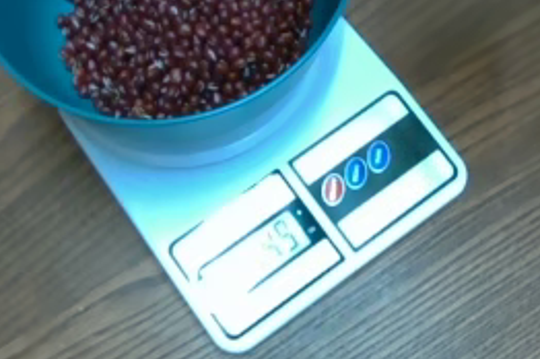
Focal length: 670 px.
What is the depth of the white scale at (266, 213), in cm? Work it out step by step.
Real size ≈ 15.2 cm
Edges: (145, 241), (392, 72)
Size in pixels = sqrt((392 - 145)^2 + (241 - 72)^2) = 299 px
Distance from the camera = focal length * real size / size in pixels = 670 * 15.2 / 299 = 34.1 cm
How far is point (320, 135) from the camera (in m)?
0.339
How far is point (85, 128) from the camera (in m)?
0.334
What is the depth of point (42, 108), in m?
0.377
